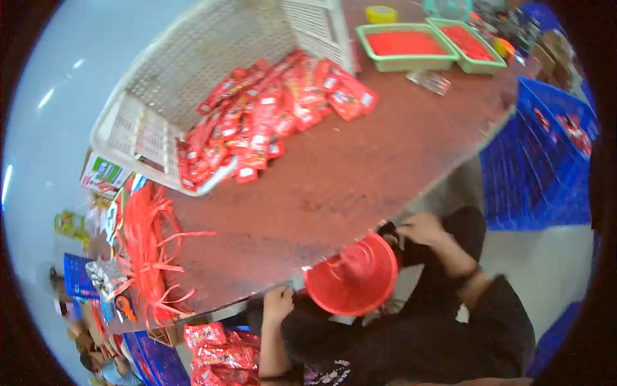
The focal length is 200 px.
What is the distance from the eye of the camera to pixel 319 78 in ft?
1.683

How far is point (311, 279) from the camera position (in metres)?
0.487

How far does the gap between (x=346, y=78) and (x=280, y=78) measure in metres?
0.209

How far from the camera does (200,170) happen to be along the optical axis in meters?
0.557

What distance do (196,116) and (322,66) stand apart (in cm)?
52.2

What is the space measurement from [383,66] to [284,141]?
403 millimetres

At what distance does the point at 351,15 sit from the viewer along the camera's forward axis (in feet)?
2.054

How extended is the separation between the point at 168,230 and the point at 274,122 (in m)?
0.550

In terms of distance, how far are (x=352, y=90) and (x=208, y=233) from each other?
1.878 feet

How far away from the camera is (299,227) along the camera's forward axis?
1.507ft

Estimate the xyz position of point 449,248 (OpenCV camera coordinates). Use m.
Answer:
(0.303, 0.132, 0.312)

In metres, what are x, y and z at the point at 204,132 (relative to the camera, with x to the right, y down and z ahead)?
(-0.330, -0.175, 0.585)

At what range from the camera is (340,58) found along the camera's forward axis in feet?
1.472

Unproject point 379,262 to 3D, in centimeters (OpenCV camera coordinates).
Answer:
(20.3, 20.7, 47.3)

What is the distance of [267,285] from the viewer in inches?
17.41

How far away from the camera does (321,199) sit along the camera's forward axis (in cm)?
45.9

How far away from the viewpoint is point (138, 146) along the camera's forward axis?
396mm
